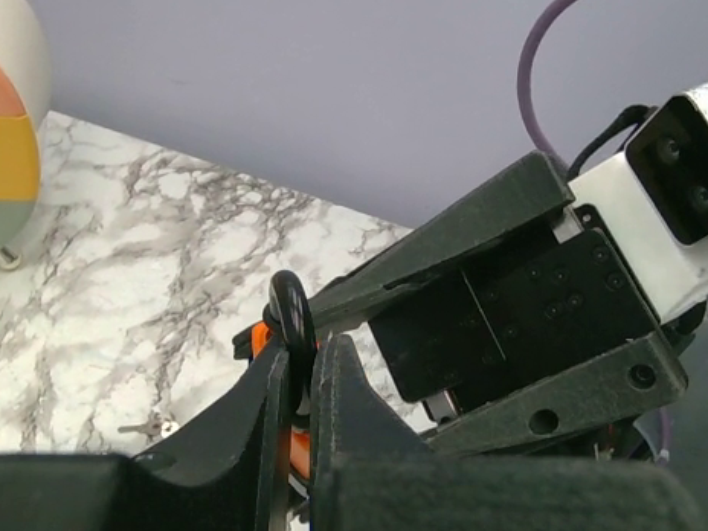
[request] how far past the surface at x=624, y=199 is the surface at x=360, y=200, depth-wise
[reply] 62.7 cm
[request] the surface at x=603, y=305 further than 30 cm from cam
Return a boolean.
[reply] false
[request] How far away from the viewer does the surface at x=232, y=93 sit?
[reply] 77.9 cm
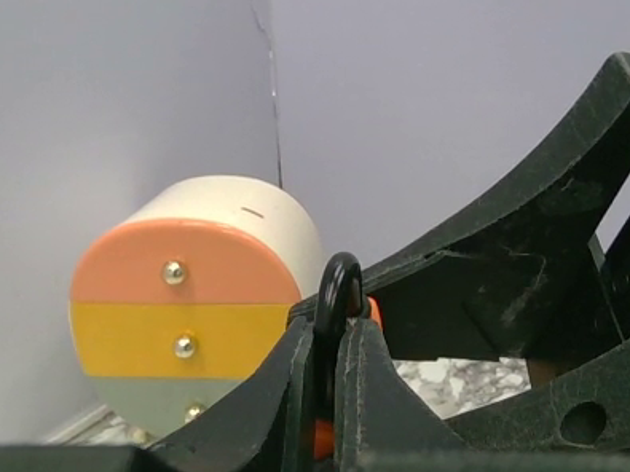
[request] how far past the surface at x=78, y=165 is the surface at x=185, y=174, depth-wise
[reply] 13.0 cm
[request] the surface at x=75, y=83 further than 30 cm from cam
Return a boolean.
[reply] true
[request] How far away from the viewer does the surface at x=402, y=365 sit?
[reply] 69.9 cm
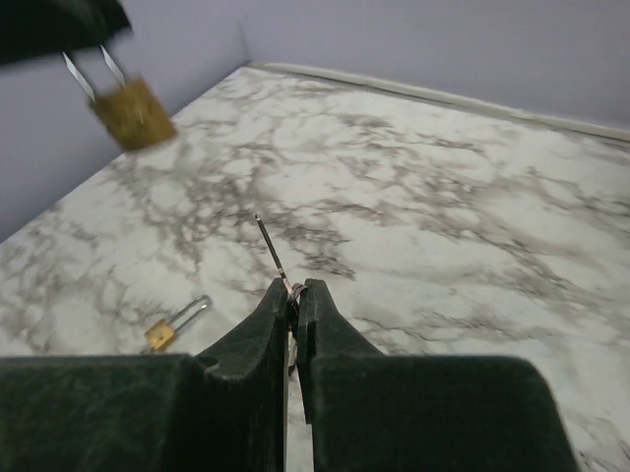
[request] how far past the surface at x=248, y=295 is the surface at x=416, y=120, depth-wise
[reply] 13.9 cm
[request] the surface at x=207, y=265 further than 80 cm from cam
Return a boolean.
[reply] false
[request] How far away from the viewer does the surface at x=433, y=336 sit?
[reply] 36.7 cm
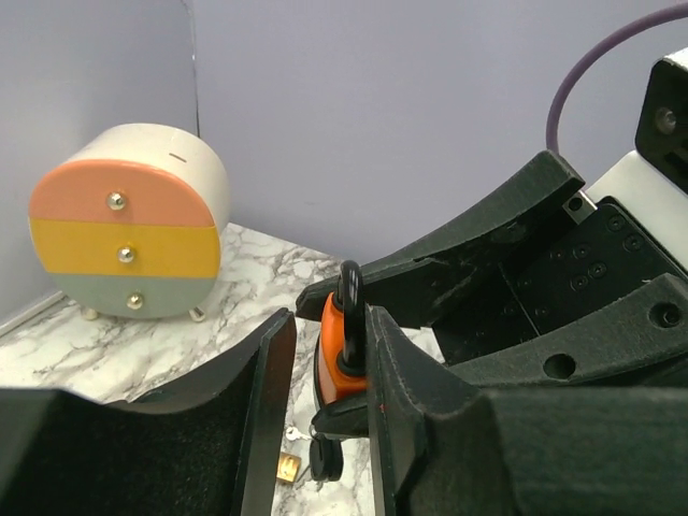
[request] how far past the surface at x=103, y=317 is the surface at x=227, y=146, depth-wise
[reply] 24.9 cm
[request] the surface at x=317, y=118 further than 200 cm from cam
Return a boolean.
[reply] false
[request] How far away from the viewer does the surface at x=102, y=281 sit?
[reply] 56.4 cm
